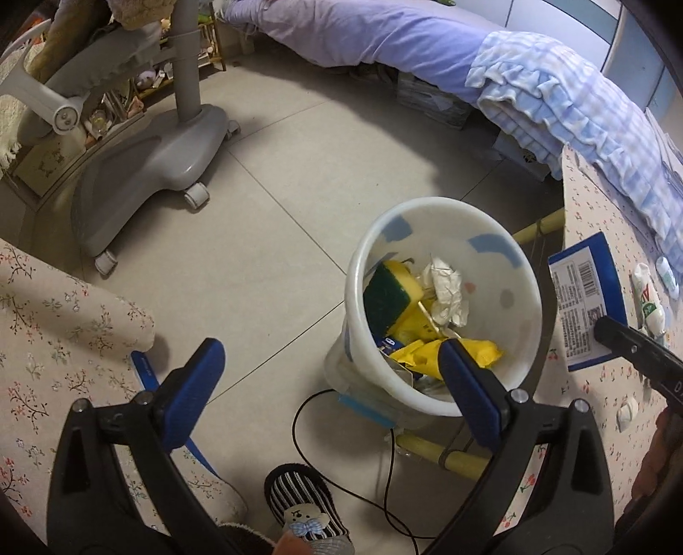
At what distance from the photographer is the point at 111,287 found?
1.637 feet

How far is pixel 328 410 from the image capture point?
16.33 inches

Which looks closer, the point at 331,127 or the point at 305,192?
the point at 305,192

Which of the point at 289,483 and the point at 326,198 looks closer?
the point at 289,483

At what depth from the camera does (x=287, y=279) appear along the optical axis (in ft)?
1.709

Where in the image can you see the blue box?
[585,299]

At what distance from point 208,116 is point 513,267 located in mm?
791

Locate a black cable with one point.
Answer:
(384, 491)

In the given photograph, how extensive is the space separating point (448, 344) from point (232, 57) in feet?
5.634

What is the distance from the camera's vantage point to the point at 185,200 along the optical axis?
61.0cm

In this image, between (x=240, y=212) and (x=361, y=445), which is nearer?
(x=361, y=445)

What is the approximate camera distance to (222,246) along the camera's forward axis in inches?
21.66

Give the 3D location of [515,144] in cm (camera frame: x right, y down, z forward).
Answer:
(63.2, -42.8, 66.3)

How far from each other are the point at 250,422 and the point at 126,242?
0.564 meters

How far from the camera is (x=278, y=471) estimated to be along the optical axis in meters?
0.341

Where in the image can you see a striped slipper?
[303,500]

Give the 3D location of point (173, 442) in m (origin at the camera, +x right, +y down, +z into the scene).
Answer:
(-0.048, 0.053, 0.057)

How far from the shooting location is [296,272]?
1.731 feet

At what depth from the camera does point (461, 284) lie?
0.295 metres

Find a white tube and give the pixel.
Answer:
[649, 299]

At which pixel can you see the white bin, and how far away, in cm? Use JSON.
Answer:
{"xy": [354, 273], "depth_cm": 18.3}

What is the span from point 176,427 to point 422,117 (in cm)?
100.9

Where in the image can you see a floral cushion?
(64, 324)
